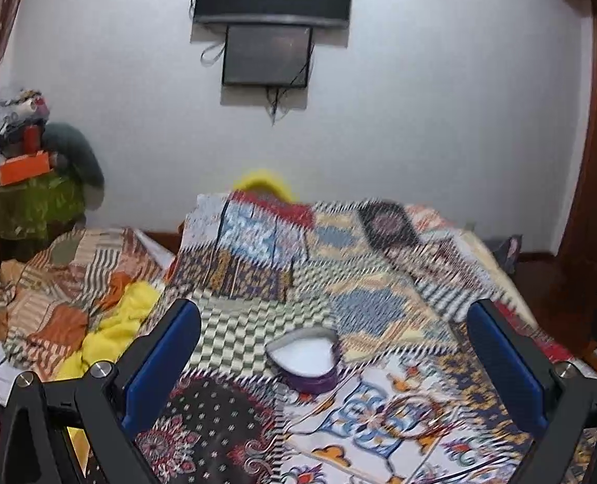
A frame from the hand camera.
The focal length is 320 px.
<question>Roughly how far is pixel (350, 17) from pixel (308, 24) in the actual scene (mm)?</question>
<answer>221 mm</answer>
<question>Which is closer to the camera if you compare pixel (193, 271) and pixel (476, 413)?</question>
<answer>pixel (476, 413)</answer>
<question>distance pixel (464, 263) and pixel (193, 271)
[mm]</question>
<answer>629 mm</answer>
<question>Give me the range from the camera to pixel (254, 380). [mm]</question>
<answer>385 mm</answer>
